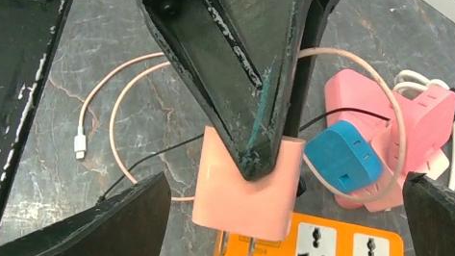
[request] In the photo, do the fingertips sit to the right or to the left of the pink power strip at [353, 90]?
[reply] left
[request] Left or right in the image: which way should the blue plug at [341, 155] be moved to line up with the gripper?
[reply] left
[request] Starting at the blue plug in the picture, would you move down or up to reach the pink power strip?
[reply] up
